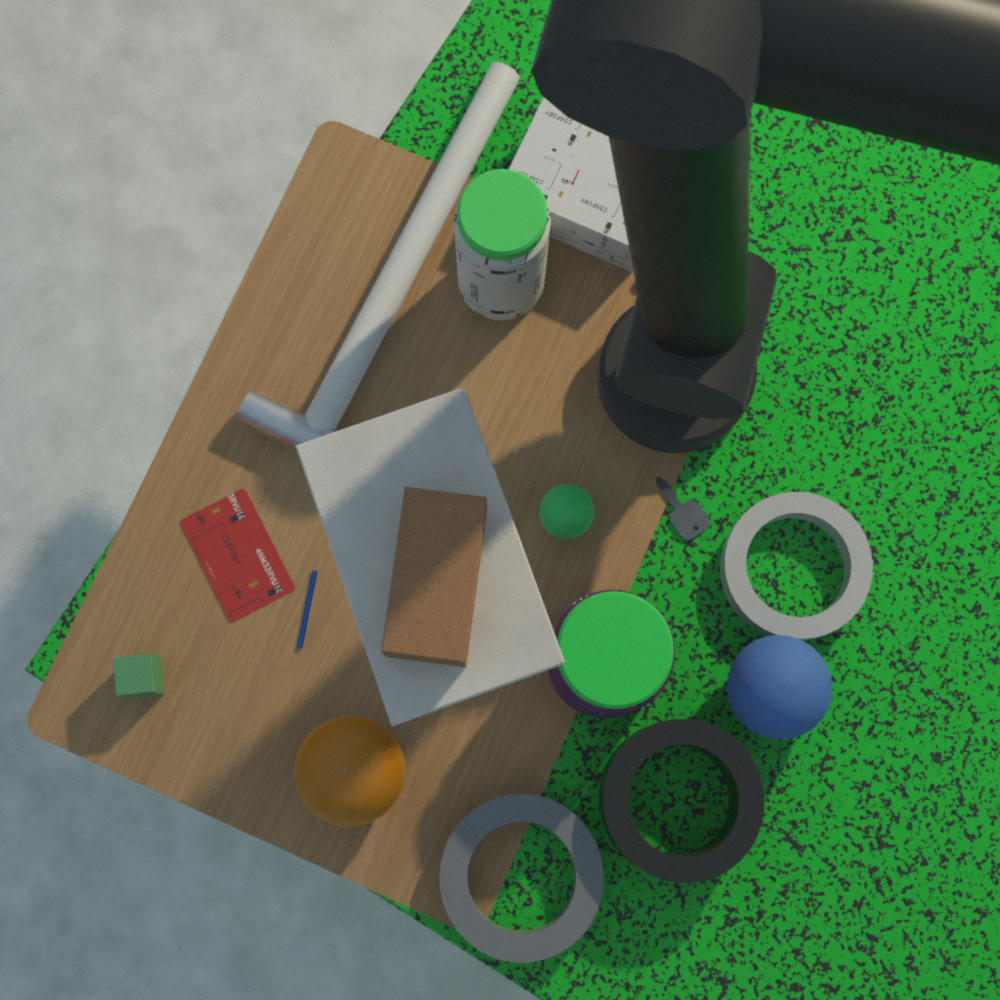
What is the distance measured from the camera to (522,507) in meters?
1.134

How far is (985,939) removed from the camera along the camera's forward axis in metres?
1.082

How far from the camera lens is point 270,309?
1.160 metres

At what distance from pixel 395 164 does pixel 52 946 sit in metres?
0.996

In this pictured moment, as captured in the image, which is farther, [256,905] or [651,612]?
[256,905]

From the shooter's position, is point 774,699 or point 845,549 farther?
point 845,549

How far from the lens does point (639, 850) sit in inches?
41.12

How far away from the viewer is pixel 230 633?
1117 millimetres

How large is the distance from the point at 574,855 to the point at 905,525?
1.128 ft

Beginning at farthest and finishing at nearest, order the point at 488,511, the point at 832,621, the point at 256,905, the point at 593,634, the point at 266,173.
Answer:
the point at 266,173
the point at 256,905
the point at 832,621
the point at 593,634
the point at 488,511

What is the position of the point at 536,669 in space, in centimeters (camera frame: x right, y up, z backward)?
(2.0, -9.4, -85.1)

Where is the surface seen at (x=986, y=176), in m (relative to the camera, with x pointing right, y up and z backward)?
(0.375, 0.249, -1.181)

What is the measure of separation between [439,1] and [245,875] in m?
1.068

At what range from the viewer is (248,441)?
1.142 meters

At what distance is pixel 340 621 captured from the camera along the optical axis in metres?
1.119

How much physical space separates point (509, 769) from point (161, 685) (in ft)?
0.844

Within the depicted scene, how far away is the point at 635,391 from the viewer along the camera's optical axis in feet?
3.383
